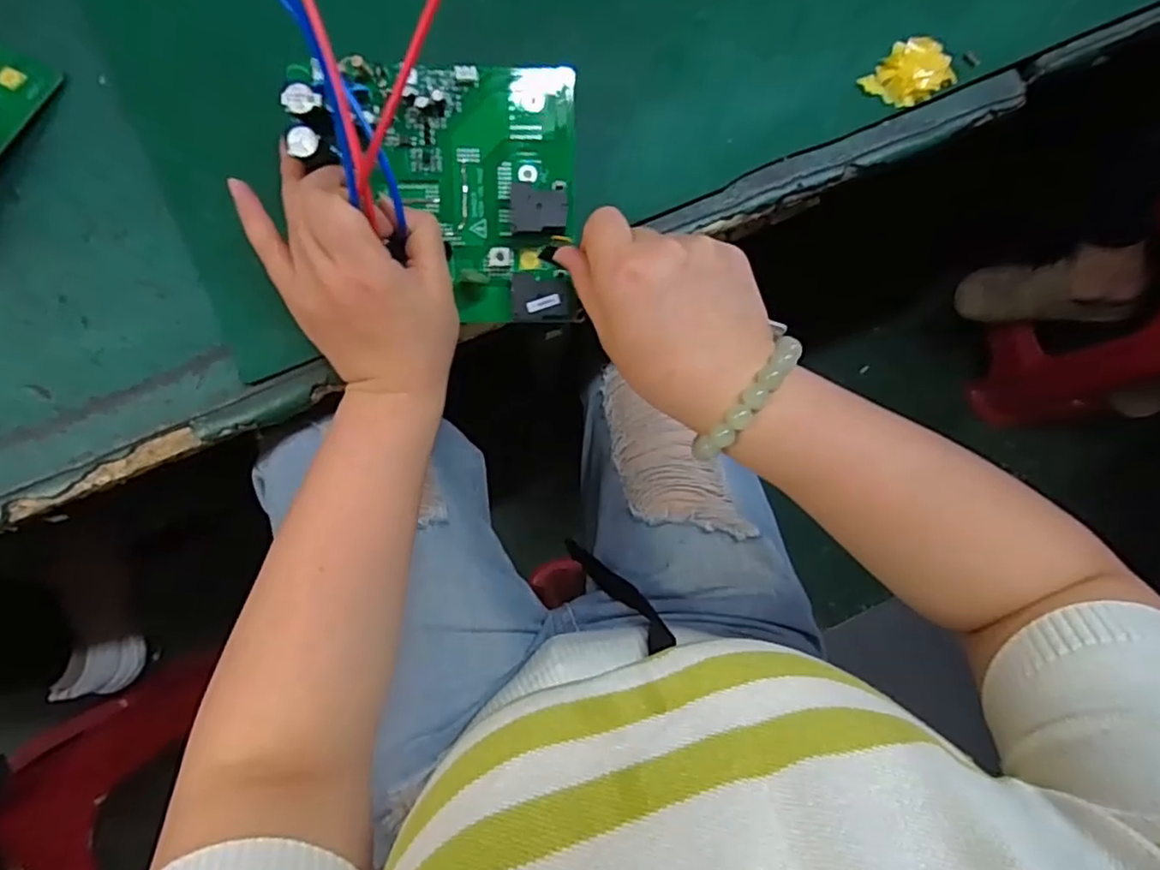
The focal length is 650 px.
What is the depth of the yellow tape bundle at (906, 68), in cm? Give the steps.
Opposite edges: (863, 92), (943, 45)
Real span ≈ 6.1 cm
Span in the image = sqrt((943 - 863)^2 + (92 - 45)^2) = 93 px
Depth = focal length * real span / span in the image = 650 * 6.1 / 93 = 42.6 cm
